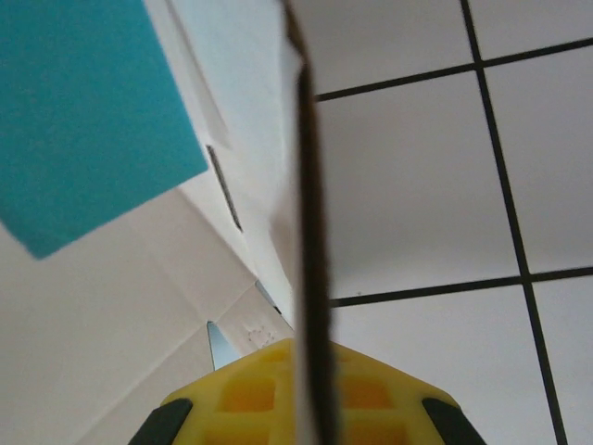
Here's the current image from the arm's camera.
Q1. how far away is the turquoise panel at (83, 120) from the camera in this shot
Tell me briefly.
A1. 201 mm from the camera.

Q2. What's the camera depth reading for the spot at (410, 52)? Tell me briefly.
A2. Maybe 177 mm.

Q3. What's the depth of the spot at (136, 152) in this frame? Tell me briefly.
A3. 198 mm, roughly.

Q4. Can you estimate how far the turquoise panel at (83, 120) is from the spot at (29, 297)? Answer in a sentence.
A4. It comes to 101 mm.

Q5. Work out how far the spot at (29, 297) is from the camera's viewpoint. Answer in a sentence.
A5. It's 197 mm away.

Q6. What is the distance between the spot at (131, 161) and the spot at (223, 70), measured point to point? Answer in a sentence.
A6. My estimate is 71 mm.

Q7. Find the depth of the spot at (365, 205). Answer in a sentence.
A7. It's about 172 mm away.

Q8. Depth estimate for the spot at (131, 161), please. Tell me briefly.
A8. Maybe 198 mm.

